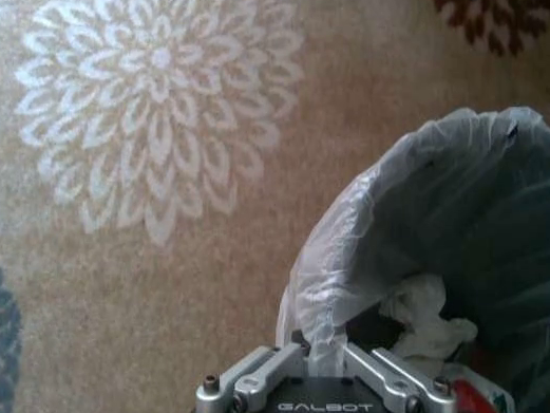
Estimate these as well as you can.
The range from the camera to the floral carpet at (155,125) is 58cm.
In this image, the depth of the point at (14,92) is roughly 60cm.
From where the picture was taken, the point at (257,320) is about 49cm away.
